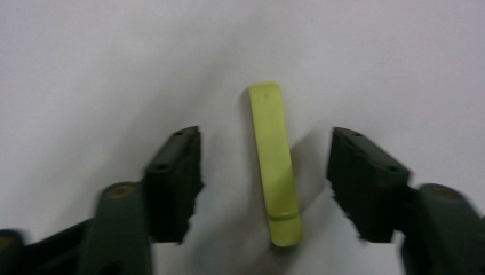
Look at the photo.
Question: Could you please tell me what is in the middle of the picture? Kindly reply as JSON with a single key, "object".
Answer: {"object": "long, thin yellow-green strip"}

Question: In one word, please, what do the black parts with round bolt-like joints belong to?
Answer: Gripper

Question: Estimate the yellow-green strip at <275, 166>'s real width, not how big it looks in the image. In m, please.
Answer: around 0.013 metres

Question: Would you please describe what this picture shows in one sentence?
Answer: A long, thin yellow-green object lies on a plain pale grey surface between the two black fingers of a gripper.

